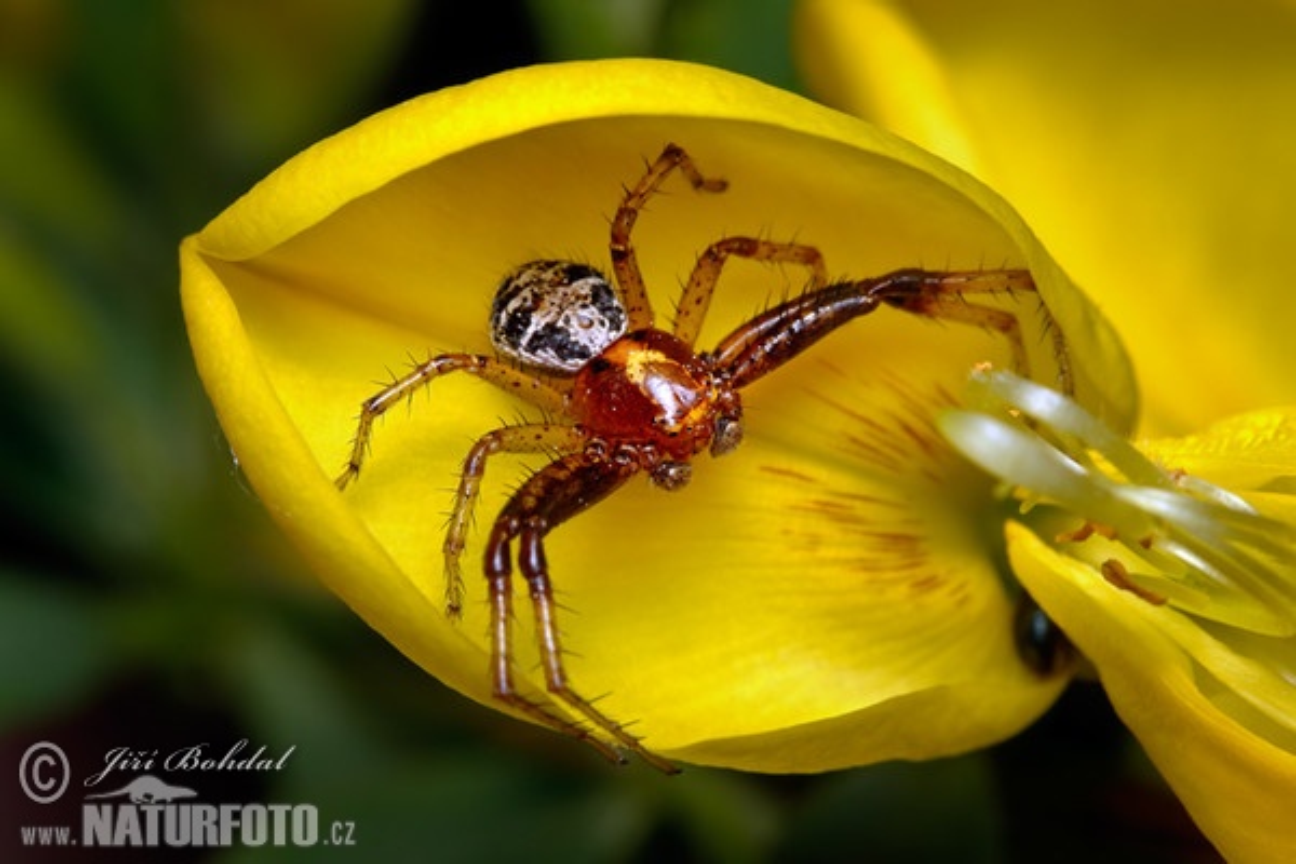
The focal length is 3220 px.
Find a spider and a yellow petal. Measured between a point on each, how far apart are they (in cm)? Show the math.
Spider: pixel (636, 405), depth: about 6.1 cm
Yellow petal: pixel (759, 528), depth: about 5.4 cm
Difference across the image: about 0.3 cm
Depth difference = 6.1 - 5.4 = 0.7 cm
Total distance = sqrt(difference across the image^2 + depth difference^2) = sqrt(0.3^2 + 0.7^2) = 0.8 cm
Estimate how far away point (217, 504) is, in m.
0.069
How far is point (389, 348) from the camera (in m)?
0.052
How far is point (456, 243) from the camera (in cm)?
5.2
